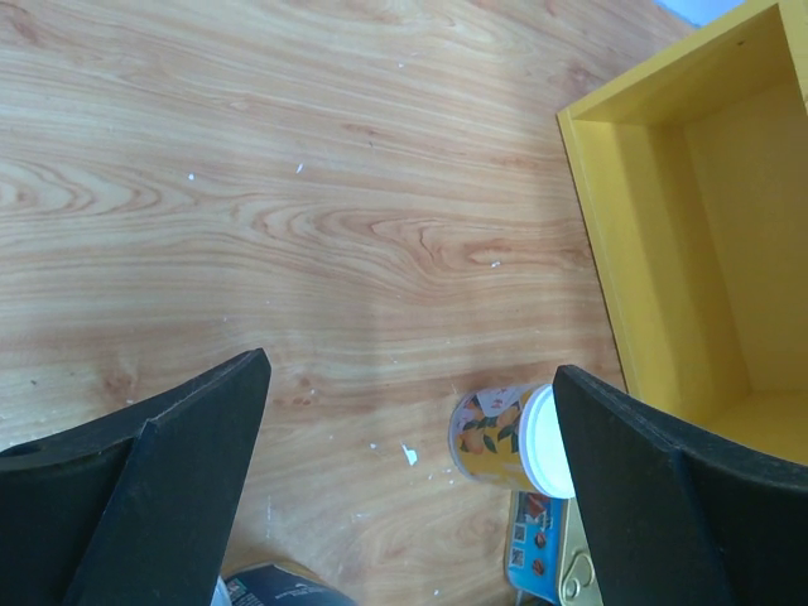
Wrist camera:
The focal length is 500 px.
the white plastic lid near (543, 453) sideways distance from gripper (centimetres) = 7.4 to the right
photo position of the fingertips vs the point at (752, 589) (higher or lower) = higher
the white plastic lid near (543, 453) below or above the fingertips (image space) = below
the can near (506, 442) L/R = right
